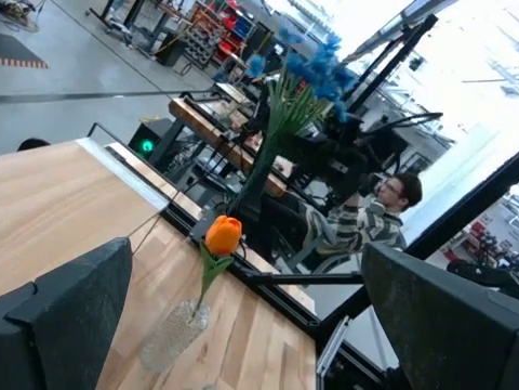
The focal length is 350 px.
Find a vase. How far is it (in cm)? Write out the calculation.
Location: (183, 325)
Endpoints: (161, 323), (186, 347)
Apparent size = √((186 - 161)² + (347 - 323)²) = 35 px
True size ≈ 5.1 cm
Distance from the camera = focal length · true size / apparent size = 350 · 5.1 / 35 = 51.0 cm
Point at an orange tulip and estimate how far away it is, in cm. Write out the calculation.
Location: (224, 233)
Endpoints: (209, 229), (238, 243)
Apparent size = √((238 - 209)² + (243 - 229)²) = 32 px
True size ≈ 3.5 cm
Distance from the camera = focal length · true size / apparent size = 350 · 3.5 / 32 = 38.3 cm
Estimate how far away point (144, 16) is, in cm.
529.4
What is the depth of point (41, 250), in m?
0.394
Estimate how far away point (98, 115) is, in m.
3.247
